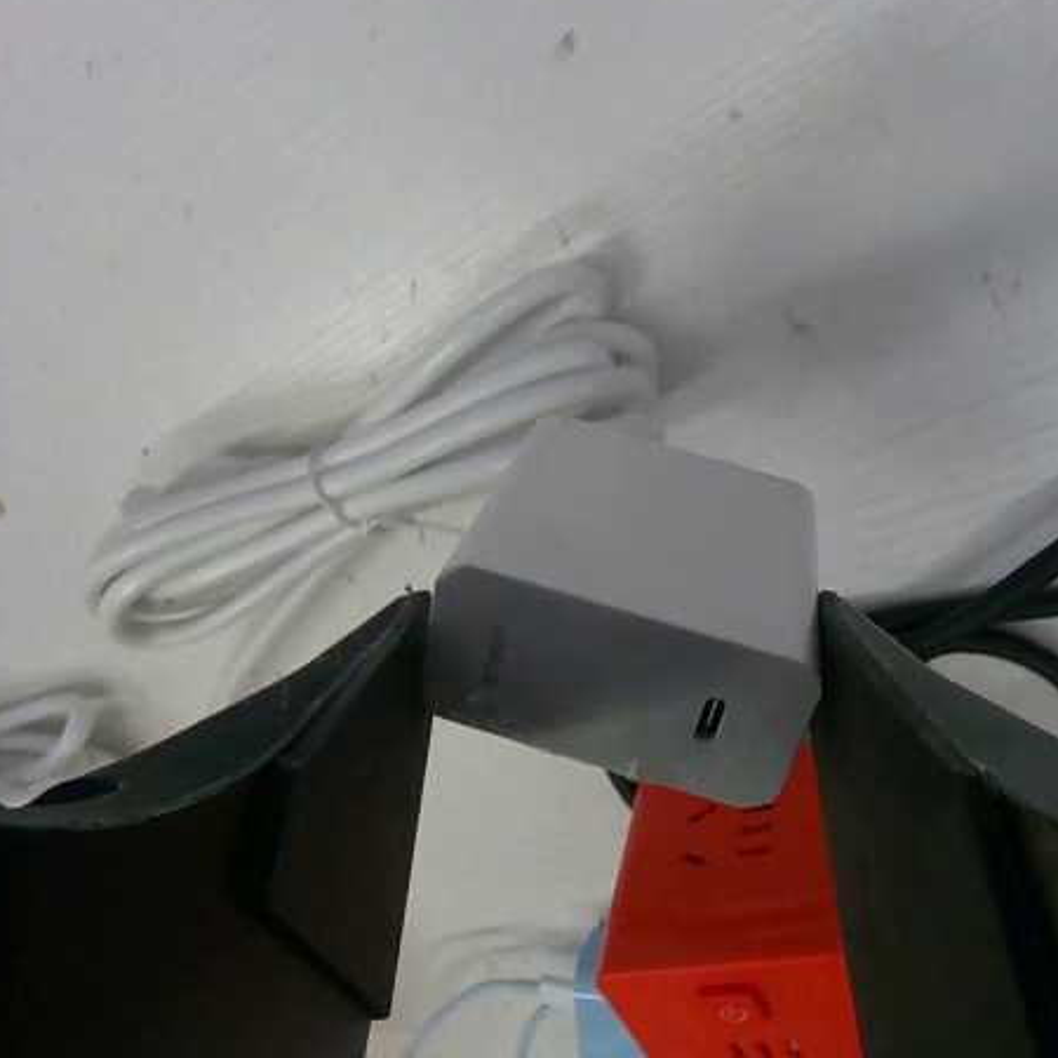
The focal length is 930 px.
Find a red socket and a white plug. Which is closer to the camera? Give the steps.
Red socket: pixel (730, 918), depth ≈ 19.6 cm
White plug: pixel (635, 560), depth ≈ 13.3 cm
Comparison: 13.3 < 19.6
Closer: white plug
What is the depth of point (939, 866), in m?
0.084
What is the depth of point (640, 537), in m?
0.138
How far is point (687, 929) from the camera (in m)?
0.199
